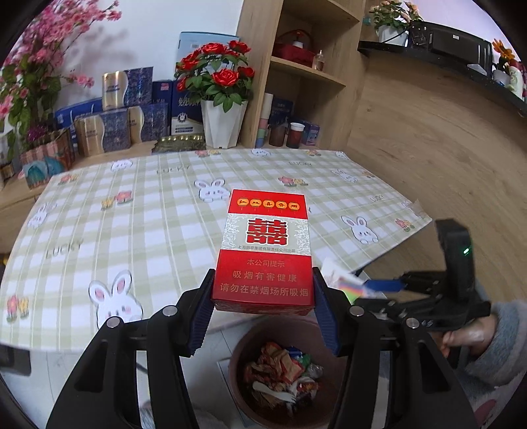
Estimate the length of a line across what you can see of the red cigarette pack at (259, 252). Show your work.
Real size ≈ 5.5 cm
Edge pixels: (220, 249), (311, 256)
Apparent size = √((311 − 220)² + (256 − 249)²) = 91 px
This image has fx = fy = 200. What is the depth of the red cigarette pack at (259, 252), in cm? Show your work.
Depth = focal length × real size / apparent size = 200 × 5.5 / 91 = 12.1 cm
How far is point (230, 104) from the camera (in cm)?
54.8
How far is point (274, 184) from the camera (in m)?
0.508
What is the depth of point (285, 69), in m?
0.715
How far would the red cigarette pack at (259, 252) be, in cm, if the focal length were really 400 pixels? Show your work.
Depth = focal length × real size / apparent size = 400 × 5.5 / 91 = 24.2 cm
